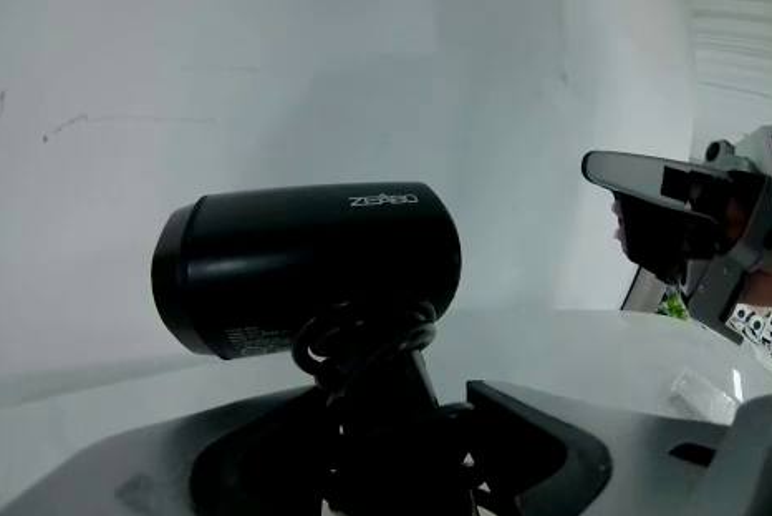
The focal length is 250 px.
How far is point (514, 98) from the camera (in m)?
0.23
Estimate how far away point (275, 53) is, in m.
0.13
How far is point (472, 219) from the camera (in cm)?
27.4
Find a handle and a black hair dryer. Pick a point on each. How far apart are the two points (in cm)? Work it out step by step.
Handle: pixel (383, 404), depth ≈ 9.0 cm
Black hair dryer: pixel (305, 267), depth ≈ 9.2 cm
Gap across the image ≈ 6.1 cm
Depth gap = 9.2 − 9.0 = 0.2 cm
Total distance = √(gap across the image² + depth gap²) = √(6.1² + 0.2²) = 6.1 cm
